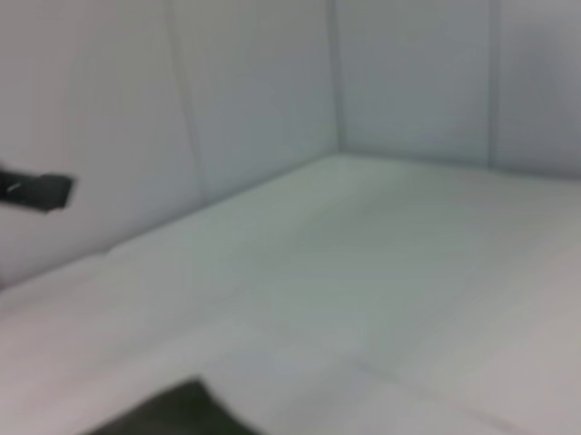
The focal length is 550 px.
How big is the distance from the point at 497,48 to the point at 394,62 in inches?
8.47

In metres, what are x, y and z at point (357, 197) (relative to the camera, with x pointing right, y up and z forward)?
(0.107, 0.038, 0.958)

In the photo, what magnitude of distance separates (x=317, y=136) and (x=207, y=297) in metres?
0.608

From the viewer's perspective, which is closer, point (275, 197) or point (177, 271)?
point (177, 271)

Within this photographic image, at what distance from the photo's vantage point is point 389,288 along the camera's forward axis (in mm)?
648

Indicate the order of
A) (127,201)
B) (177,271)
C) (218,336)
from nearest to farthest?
(218,336), (177,271), (127,201)

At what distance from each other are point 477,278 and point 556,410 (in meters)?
0.223

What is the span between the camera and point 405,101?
3.715 ft

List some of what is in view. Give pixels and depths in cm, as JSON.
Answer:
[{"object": "shirt", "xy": [168, 412], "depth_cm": 49.9}]

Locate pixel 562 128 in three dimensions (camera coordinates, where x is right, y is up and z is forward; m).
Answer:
(0.450, 0.153, 0.938)

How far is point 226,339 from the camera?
599 millimetres

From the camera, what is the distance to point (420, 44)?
1066 mm

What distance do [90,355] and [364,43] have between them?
833 millimetres

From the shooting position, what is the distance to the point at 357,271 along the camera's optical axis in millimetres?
701

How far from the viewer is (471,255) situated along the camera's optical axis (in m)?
0.696

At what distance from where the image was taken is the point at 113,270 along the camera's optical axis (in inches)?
32.50

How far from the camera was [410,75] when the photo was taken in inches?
43.44

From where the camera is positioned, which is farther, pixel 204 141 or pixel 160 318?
pixel 204 141
